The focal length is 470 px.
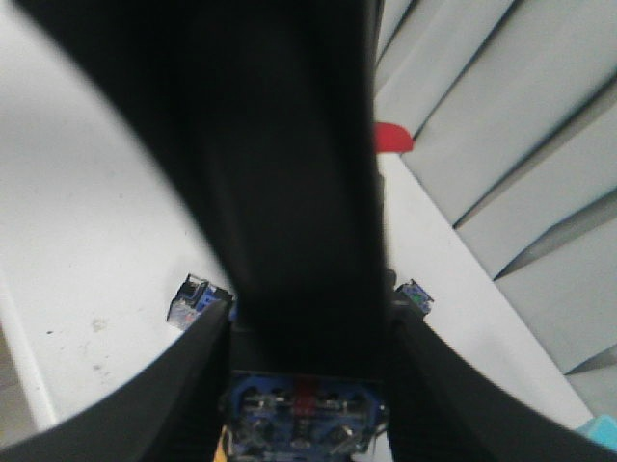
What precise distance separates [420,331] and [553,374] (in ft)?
1.774

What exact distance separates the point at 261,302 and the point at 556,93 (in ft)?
1.476

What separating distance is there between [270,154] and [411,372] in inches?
1.88

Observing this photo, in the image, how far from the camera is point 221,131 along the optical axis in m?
0.074

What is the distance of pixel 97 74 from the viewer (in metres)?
0.067

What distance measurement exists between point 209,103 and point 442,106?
0.558 meters

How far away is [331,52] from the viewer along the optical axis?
70 millimetres

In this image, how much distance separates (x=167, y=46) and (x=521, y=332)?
0.584 metres

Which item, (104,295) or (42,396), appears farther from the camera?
(104,295)

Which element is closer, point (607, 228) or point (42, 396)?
point (42, 396)

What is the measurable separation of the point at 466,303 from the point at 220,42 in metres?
0.533

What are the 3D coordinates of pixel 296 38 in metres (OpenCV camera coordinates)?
(-0.001, -0.026, 0.068)

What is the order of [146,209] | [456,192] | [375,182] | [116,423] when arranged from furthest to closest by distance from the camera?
1. [456,192]
2. [146,209]
3. [375,182]
4. [116,423]

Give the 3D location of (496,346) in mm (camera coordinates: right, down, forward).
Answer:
(212, 140, 531)

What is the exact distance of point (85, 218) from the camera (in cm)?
39.9

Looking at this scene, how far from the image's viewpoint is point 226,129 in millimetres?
74

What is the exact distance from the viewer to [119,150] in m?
0.454

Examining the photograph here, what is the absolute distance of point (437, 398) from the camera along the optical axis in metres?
0.074

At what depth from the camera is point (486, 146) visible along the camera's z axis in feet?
1.756

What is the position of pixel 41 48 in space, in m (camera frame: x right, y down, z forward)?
(-0.266, -0.173, 0.483)

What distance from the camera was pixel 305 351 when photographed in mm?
109

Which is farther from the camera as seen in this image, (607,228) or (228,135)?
(607,228)

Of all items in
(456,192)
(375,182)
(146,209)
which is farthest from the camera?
(456,192)
